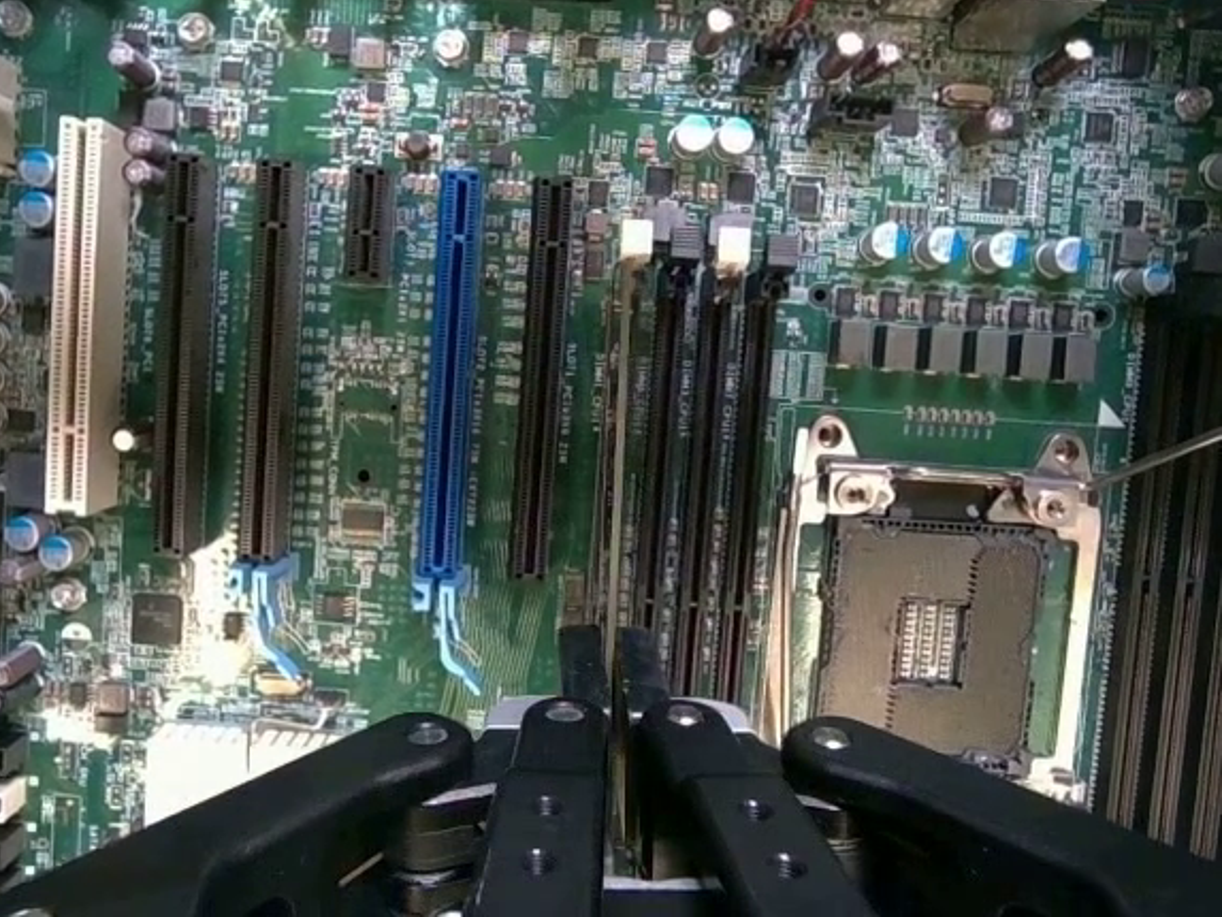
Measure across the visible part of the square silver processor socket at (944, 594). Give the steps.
Real size ≈ 7.7 cm
Edges: (773, 579), (1090, 608)
Size in pixels = √((1090 - 773)² + (608 - 579)²) = 318 px
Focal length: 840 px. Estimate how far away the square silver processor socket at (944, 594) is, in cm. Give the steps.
Distance from the camera = focal length · real size / size in pixels = 840 · 7.7 / 318 = 20.3 cm
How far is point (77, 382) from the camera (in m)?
0.178
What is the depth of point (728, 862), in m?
0.077
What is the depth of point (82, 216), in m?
0.176
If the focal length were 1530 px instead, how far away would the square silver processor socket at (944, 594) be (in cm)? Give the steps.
Distance from the camera = focal length · real size / size in pixels = 1530 · 7.7 / 318 = 37.0 cm
